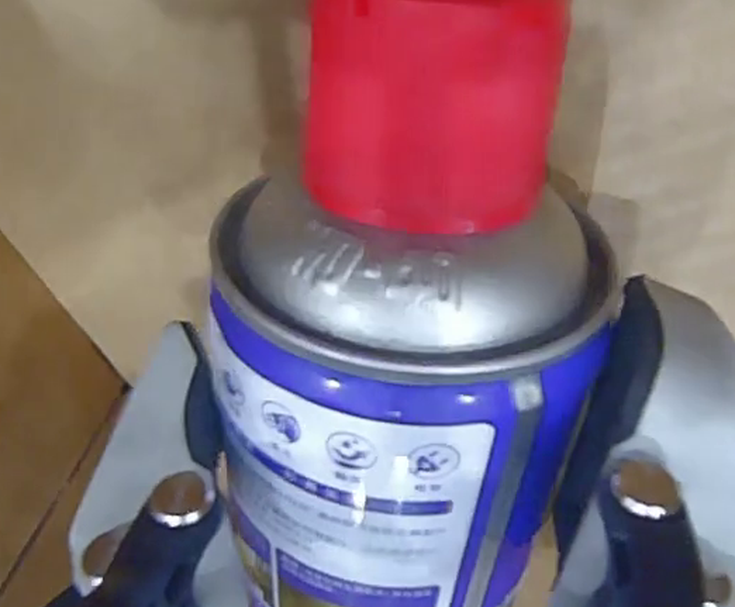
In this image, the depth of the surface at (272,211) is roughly 9.8 cm.
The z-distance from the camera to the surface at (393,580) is 10.3 cm.
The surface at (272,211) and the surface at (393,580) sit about 5.9 cm from each other.
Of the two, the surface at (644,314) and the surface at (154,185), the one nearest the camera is the surface at (644,314).
